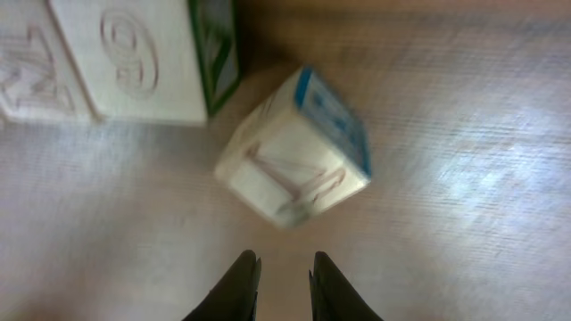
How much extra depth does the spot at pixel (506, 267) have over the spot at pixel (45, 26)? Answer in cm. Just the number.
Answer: 6.1
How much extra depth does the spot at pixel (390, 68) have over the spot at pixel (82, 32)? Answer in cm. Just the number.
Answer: 2.3
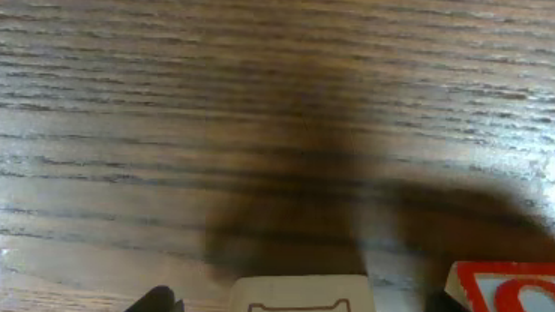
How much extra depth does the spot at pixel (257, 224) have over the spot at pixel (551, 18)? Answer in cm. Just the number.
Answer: 2.2
